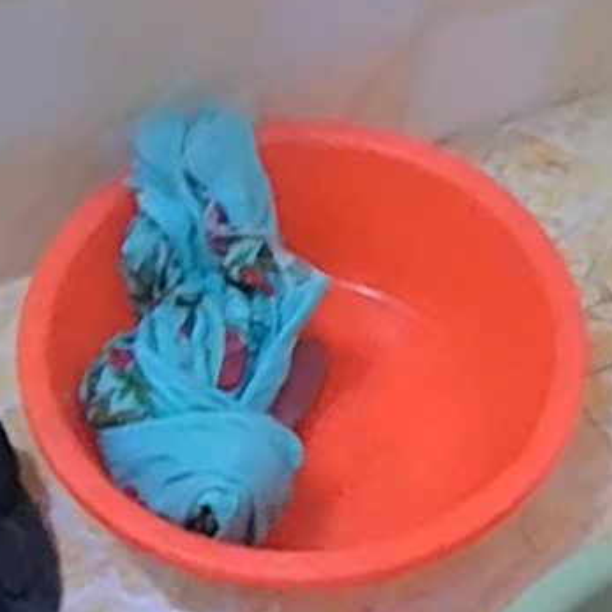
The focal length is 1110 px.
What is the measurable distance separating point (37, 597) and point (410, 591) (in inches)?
10.55

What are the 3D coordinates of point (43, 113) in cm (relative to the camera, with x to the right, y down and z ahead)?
(-20.7, -15.1, 87.9)

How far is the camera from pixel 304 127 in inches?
34.69

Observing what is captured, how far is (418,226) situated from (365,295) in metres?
0.068

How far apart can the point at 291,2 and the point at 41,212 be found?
0.883 feet

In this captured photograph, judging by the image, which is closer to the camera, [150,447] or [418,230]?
[150,447]

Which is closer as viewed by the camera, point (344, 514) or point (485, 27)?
point (344, 514)

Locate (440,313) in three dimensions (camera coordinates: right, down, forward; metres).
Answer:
(0.103, 0.006, 0.861)

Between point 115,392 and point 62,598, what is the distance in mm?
157

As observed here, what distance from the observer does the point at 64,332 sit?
82.3 centimetres

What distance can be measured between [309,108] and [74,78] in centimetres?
23.0

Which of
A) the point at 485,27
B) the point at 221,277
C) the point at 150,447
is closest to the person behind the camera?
the point at 150,447

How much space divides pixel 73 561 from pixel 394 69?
0.516m

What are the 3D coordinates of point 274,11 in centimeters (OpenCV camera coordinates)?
(-2.6, -24.0, 92.2)

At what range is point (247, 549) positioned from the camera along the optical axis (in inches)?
28.31

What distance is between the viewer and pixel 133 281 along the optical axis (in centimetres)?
85.9

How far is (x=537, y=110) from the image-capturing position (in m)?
1.096

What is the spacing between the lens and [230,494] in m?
0.689

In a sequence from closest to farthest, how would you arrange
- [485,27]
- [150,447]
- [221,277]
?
[150,447] → [221,277] → [485,27]

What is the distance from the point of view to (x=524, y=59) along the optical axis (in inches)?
41.45

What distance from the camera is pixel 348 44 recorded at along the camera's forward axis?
97.7 cm

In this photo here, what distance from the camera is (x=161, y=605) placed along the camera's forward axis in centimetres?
79.4
